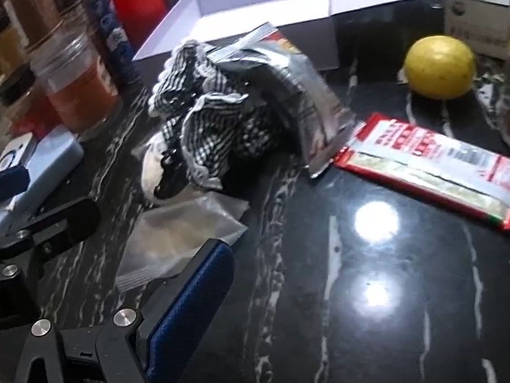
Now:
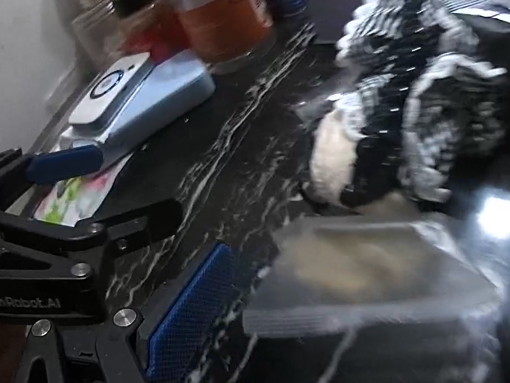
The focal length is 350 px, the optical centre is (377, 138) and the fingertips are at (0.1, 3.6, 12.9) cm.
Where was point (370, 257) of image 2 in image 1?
[175, 226]
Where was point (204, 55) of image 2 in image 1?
[72, 127]
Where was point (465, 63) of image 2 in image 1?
[215, 97]
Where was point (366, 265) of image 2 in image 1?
[175, 232]
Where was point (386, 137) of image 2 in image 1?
[176, 153]
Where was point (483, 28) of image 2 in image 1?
[234, 69]
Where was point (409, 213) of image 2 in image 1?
[195, 195]
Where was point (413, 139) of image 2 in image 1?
[185, 151]
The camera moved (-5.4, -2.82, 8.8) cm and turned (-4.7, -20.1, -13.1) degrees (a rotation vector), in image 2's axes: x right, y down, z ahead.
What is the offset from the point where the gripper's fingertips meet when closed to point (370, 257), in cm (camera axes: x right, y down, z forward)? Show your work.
Same point in image 1: (175, 226)
Lens distortion: large, but it has little effect on this depth
With the camera's turn undone = (175, 226) rotated by (4.7, 20.1, 13.1) degrees = (307, 159)
Shift in y = 159 - 257 = -98 px
Pixels from centre = 159 - 138 = 21 px
Depth = (focal length * move down - pixels from centre * move ahead) / shift = (350 * (-2.82) - 21 * 8.8) / (-98) = (-987 - 184.8) / (-98) = -1171.8 / (-98) = 12.0 cm
Right of the camera ≈ -0.3 cm
Down from the camera ≈ 4.2 cm
From the fingertips = (right, down, depth) - fingertips = (-0.3, 4.2, 12.0) - (0.1, 3.6, 12.9) = (-0.4, 0.6, -0.9) cm
Is that point where the fingertips would close? yes
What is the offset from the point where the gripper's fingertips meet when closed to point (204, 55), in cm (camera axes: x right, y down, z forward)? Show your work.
Same point in image 1: (72, 127)
Lens distortion: too large to triangulate
Depth ≈ 28.9 cm
Right of the camera ≈ -16.0 cm
Down from the camera ≈ -7.7 cm
From the fingertips = (right, down, depth) - fingertips = (-16.0, -7.7, 28.9) - (0.1, 3.6, 12.9) = (-16.1, -11.3, 16.0) cm
Is that point where the fingertips would close? no
